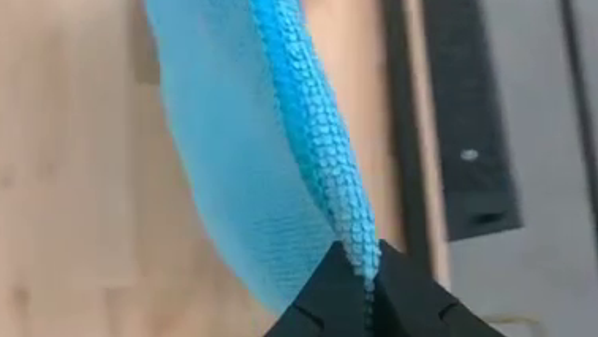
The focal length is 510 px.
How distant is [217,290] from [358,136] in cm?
17.8

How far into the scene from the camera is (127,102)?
37.9cm

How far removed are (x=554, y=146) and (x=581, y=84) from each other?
0.291 metres

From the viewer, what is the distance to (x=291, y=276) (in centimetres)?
13.7

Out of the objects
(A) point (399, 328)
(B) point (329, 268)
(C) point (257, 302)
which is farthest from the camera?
(C) point (257, 302)

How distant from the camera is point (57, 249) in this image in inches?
13.64

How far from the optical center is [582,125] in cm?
180.9

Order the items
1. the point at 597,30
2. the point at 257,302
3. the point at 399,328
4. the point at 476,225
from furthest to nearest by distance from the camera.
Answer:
the point at 597,30 > the point at 476,225 > the point at 257,302 > the point at 399,328

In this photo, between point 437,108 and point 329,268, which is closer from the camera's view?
point 329,268

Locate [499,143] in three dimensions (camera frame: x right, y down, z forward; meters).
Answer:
(0.341, -0.043, 0.872)

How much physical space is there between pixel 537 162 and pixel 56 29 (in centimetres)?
163.9

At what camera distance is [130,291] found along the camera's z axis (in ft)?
1.184

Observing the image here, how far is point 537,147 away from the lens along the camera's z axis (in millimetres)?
1701

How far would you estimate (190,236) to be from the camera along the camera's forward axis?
38.3cm

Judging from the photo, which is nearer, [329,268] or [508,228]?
[329,268]

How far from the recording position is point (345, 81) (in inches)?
17.88

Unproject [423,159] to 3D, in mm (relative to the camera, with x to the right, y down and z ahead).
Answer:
(110, -8, 455)

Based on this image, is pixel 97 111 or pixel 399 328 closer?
pixel 399 328

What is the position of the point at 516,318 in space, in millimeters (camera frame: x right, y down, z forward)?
(665, 461, 1554)

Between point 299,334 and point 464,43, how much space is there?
2.924 feet

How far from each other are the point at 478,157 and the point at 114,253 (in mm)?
654

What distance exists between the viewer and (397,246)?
451mm

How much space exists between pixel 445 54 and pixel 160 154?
614 millimetres
